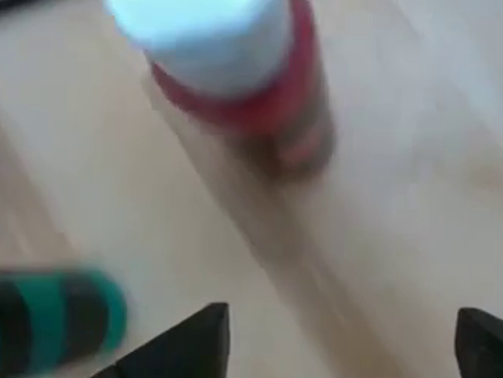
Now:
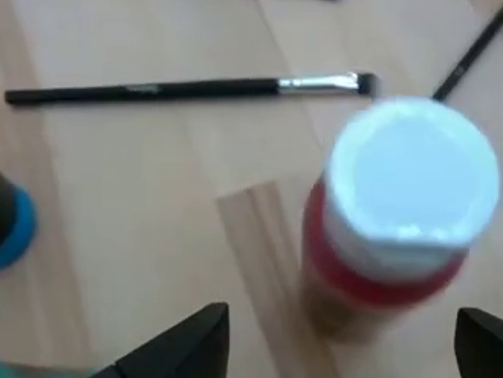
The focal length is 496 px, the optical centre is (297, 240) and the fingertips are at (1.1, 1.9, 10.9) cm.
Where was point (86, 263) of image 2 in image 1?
[42, 177]
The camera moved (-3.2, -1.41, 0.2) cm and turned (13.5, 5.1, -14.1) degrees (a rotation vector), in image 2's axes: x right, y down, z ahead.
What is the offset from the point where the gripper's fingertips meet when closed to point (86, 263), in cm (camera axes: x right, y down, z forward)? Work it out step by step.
Same point in image 1: (42, 177)
Lens distortion: small
With the camera's turn undone = (42, 177) rotated by (-13.5, -5.1, 14.1) degrees = (-1, 225)
Parallax in x = -1 - 86 = -87 px
Pixels from centre = -1 - 297 = -298 px
Depth = (focal length · move right - pixels from centre · move ahead) / parallax = (496 · (-3.2) - (-298) · 0.2) / (-87) = (-1587.2 - (-59.6)) / (-87) = -1527.6 / (-87) = 17.6 cm
Right of the camera = (x - centre x) · depth / focal length = (86 - 297) · 17.6 / 496 = -7.5 cm
Down from the camera = (y - centre y) · depth / focal length = (263 - 240) · 17.6 / 496 = 0.8 cm
Offset = (right, down, depth) - fingertips = (-7.5, 0.8, 17.6) - (1.1, 1.9, 10.9) = (-8.6, -1.1, 6.7) cm
Is that point where the fingertips would close? no
